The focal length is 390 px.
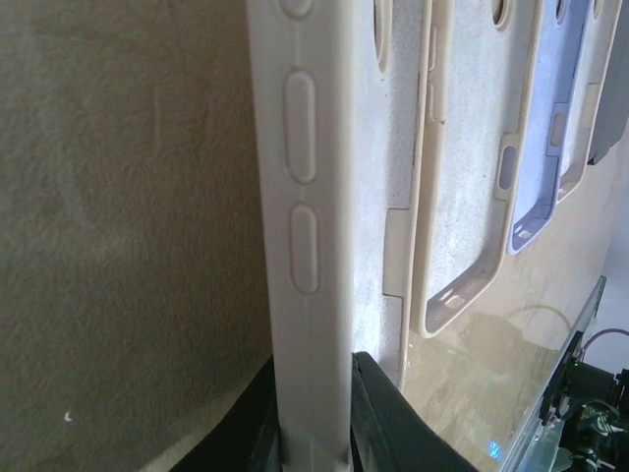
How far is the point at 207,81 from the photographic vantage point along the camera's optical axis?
0.225 feet

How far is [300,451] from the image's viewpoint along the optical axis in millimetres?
68

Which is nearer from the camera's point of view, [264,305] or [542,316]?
[264,305]

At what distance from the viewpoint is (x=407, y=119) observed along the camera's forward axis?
10.2 cm

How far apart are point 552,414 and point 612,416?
8.1cm

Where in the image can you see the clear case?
(462, 197)

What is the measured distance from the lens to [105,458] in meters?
0.072

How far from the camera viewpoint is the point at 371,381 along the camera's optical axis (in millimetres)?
74

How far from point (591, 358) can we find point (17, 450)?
3.646 feet

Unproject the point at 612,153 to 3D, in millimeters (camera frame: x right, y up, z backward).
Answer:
(363, 102, -464)

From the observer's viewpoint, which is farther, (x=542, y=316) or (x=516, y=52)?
(x=542, y=316)

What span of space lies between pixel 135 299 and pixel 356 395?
45 millimetres

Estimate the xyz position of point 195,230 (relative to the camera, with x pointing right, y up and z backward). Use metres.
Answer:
(-0.023, 0.001, -0.074)

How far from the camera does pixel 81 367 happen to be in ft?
0.212

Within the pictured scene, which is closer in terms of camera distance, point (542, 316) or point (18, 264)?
point (18, 264)

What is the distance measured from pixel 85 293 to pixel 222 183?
3.1cm

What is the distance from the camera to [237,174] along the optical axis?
7.8 cm

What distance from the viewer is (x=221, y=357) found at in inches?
3.43
